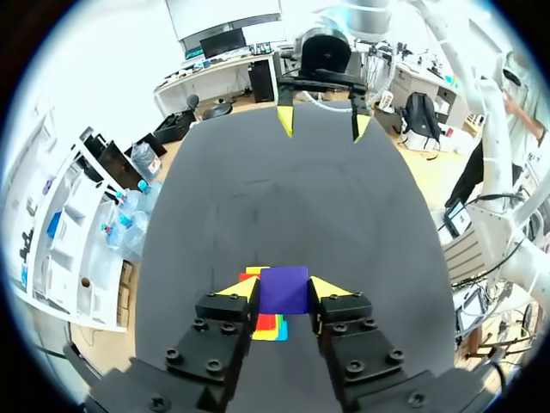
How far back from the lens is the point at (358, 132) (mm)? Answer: Along the camera's viewing axis, the point at (358, 132) is 208 mm out.
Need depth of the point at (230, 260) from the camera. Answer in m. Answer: Looking through the camera, the point at (230, 260) is about 0.315 m away.
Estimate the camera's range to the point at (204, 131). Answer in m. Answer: The estimated depth of the point at (204, 131) from the camera is 0.569 m.
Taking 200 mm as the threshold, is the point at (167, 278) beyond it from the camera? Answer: Yes
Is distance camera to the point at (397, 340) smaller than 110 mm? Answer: No
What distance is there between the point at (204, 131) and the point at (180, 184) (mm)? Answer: A straight line from the point at (204, 131) to the point at (180, 184) would be 254 mm long.
